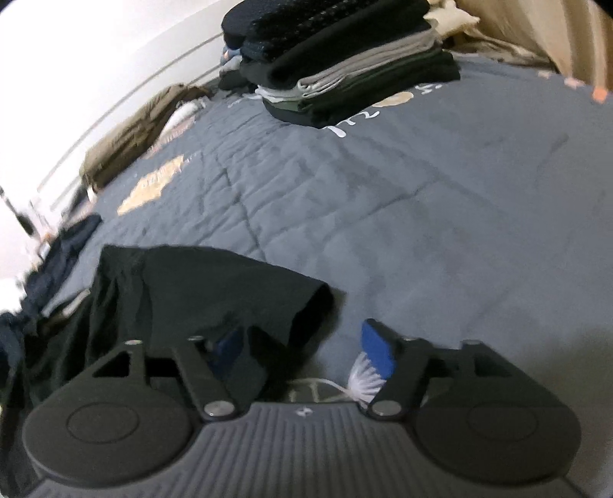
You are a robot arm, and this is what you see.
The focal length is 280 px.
### How far off is point (408, 207) from whoever took this picture? In cm, please. A rough figure will do.
19 cm.

### How far is it from point (496, 72) over to point (336, 267)? In cm, please. A rough figure will do.
39 cm.

### how far is it point (537, 207) to point (69, 258)
In cm, please. A rough figure will do.
88 cm.

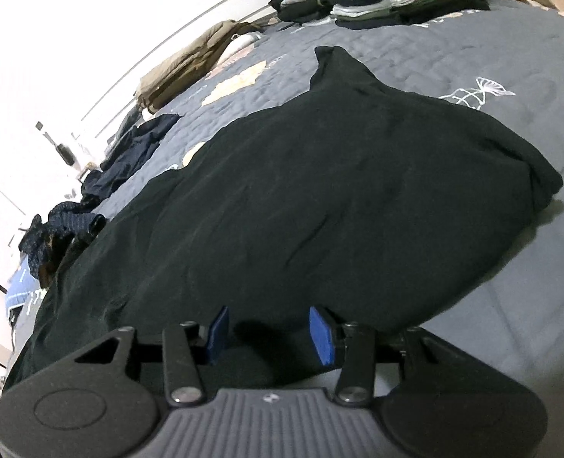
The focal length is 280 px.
### How far off is point (280, 352) from whoever took this picture? In cm, please. A rough figure will do.
14 cm.

### How far is it from point (184, 68) over to point (173, 286)? In cm, please. A rough figure will do.
133 cm.

### how far is it point (211, 9) to point (171, 74)
In cm, please. A rough figure will do.
52 cm.

